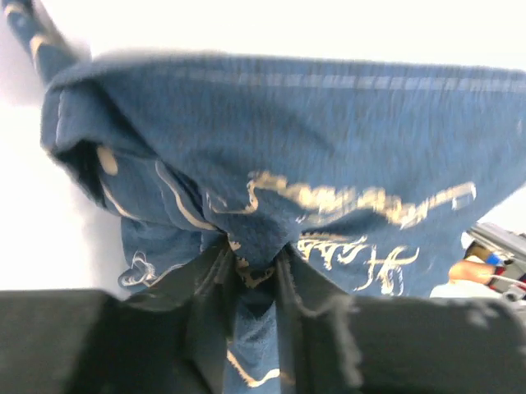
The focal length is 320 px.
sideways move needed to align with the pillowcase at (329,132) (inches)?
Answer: From here, 0.9 in right.
